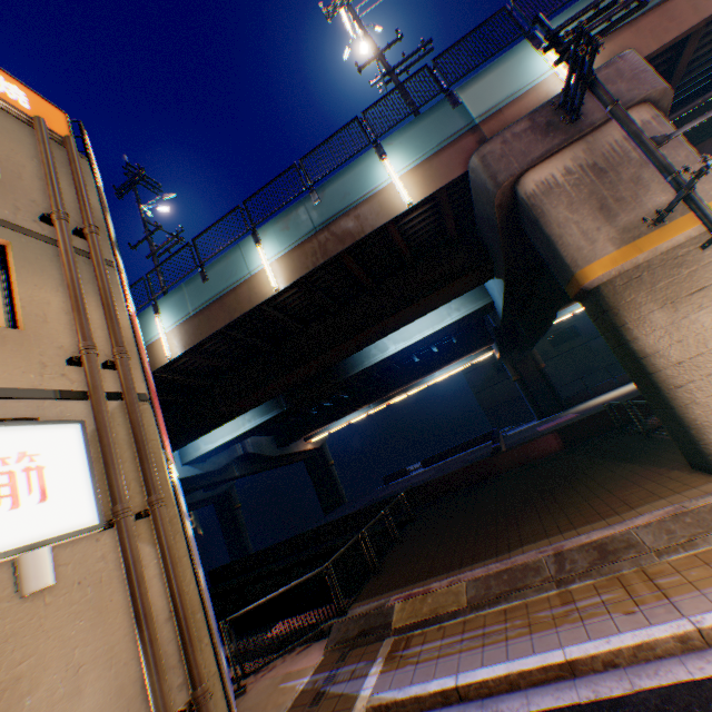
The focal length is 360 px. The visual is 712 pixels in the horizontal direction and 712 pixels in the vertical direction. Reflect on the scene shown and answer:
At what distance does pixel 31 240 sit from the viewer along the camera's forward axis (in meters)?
5.96

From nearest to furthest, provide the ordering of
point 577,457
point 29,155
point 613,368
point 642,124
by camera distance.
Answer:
point 29,155, point 642,124, point 577,457, point 613,368

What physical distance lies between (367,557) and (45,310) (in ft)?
32.5

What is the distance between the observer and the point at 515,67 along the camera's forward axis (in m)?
10.0

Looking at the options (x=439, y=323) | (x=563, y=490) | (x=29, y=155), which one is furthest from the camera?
(x=439, y=323)

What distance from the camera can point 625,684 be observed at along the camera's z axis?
13.1 feet

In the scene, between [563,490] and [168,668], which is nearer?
[168,668]

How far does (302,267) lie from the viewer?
11.7 meters

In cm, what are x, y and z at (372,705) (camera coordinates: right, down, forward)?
(23, 507, 516)

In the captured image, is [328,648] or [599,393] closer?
[328,648]

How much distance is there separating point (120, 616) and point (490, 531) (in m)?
8.53

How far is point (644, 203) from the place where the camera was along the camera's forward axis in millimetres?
7855

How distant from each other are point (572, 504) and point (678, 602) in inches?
184

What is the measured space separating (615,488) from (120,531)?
33.9 feet

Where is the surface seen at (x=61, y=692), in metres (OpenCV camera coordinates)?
(-3.13, 3.57, 3.78)

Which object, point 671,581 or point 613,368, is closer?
point 671,581

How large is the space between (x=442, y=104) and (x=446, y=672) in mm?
13405

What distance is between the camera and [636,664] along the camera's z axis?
4.16m

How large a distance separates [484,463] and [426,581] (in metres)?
9.67

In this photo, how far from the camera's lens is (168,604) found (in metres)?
5.13

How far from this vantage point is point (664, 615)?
4.42 m

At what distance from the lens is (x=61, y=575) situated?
4.24 metres

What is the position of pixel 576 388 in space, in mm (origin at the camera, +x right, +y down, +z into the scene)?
(27313, 4059, 44031)
